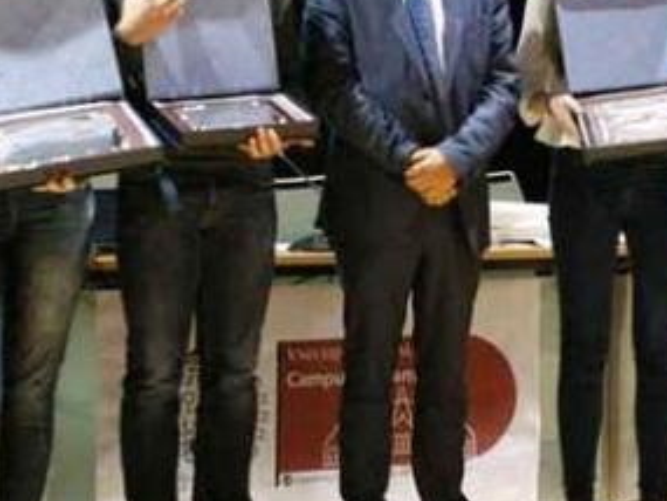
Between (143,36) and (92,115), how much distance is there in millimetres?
196

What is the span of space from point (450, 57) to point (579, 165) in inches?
14.8

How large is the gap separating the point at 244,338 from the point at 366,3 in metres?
0.70

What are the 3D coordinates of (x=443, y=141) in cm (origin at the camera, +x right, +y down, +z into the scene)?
(22, -22, 362)

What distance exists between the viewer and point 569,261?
12.6 feet

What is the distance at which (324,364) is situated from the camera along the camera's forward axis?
4344 mm

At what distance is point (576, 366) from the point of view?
12.7ft

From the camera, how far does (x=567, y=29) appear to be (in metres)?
3.71

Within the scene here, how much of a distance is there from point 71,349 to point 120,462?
269mm

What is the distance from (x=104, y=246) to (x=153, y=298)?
0.71 metres

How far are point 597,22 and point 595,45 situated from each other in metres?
0.05

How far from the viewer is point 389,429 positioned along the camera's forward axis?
3.72 m

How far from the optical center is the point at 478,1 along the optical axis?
370 cm

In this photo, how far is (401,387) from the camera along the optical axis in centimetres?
444

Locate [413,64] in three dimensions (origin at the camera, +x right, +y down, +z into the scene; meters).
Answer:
(0.16, -0.37, 3.62)

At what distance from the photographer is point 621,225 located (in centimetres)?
381

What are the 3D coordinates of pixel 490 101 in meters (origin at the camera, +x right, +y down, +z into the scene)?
(0.31, -0.30, 3.67)

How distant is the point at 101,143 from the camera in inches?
126
